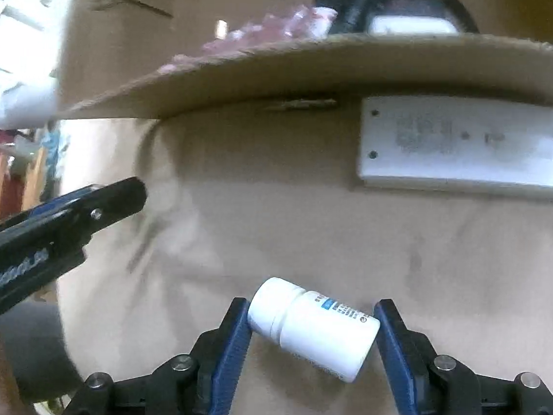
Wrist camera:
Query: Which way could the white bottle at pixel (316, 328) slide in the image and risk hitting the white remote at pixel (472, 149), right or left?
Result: right
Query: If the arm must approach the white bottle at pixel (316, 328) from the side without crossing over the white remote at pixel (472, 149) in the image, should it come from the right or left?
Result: left
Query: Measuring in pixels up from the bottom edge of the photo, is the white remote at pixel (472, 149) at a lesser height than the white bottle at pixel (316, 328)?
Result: no
